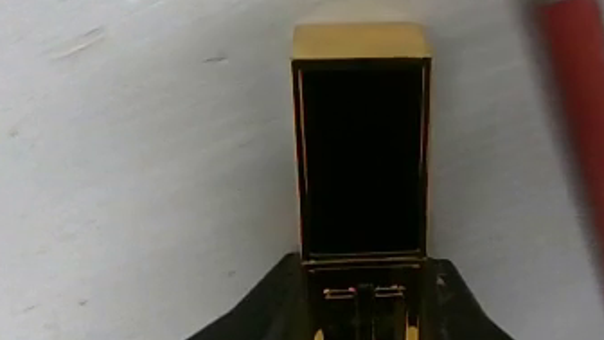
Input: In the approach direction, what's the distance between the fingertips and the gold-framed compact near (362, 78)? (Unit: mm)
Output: About 8 mm
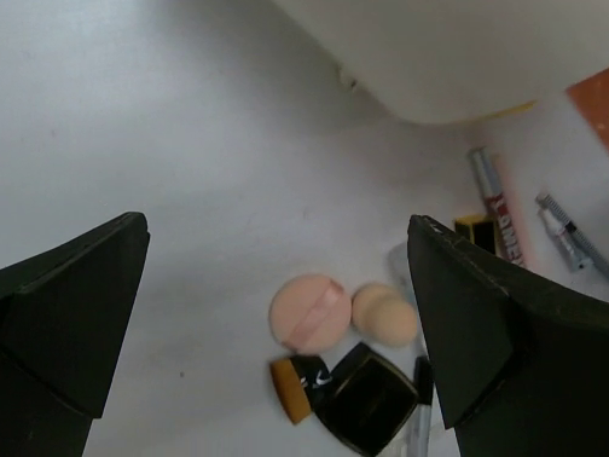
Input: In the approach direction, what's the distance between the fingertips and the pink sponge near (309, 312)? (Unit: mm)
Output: About 55 mm
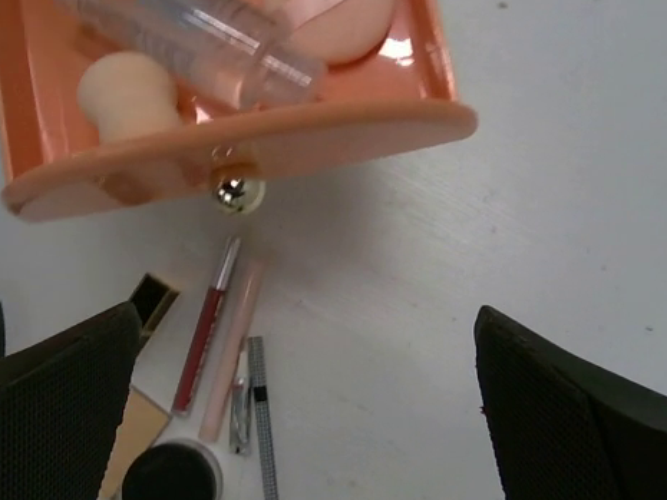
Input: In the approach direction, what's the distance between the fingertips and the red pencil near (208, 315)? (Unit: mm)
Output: About 138 mm
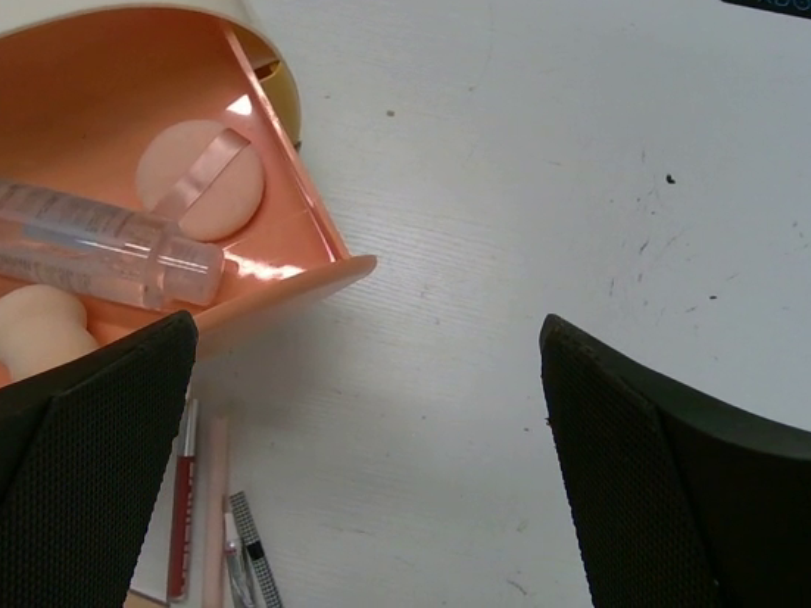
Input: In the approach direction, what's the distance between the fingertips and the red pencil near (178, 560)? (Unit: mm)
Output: About 6 mm
